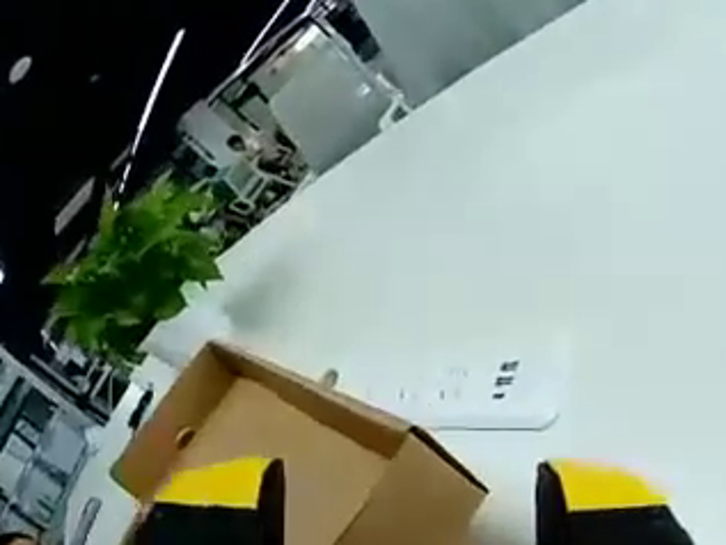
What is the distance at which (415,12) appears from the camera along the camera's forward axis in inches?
33.52

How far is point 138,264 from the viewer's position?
67.5cm

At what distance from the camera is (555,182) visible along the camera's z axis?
14.27 inches

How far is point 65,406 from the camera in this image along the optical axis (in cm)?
187.4

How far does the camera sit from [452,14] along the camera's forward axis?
81.4cm

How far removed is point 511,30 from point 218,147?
4627mm

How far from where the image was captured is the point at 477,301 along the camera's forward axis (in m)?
0.347

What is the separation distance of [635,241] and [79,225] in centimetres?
542.6

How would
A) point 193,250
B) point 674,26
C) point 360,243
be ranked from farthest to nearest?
point 193,250 > point 360,243 > point 674,26

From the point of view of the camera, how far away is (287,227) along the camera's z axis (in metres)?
1.092

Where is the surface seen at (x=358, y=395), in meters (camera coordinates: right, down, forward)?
(-0.004, 0.101, 0.391)

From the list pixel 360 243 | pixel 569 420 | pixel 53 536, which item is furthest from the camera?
pixel 53 536

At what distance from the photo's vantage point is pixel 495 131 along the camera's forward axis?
1.704 ft

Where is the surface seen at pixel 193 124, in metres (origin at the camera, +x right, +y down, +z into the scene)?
(-1.854, -1.575, 4.836)

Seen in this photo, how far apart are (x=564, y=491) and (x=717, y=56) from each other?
36.5cm

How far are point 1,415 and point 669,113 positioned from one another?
281.6cm

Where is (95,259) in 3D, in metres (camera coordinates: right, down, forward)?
(-0.416, -0.015, 0.667)

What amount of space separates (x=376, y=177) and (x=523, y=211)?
43.9 centimetres

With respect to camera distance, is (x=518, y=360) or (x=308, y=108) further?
(x=308, y=108)

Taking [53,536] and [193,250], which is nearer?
[193,250]

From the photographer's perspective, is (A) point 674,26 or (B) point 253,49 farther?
(B) point 253,49

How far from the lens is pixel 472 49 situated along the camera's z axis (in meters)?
0.834

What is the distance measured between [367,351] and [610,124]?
28.8 cm
